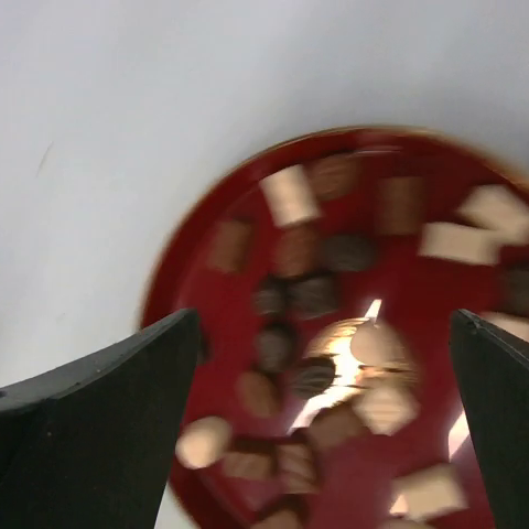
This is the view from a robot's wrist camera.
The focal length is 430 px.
The sideways correction needed to align the end effector with the red plate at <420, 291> is 6.0 cm to the right.
The left-right offset of the chocolate at <344, 252> with respect to the end effector is 1.3 cm to the right.
The forward distance from the fingertips along the gripper's pointing direction to the red plate is 7.7 cm.
The fingertips would draw even with the chocolate at <344, 252> after a forward move of 9.3 cm.
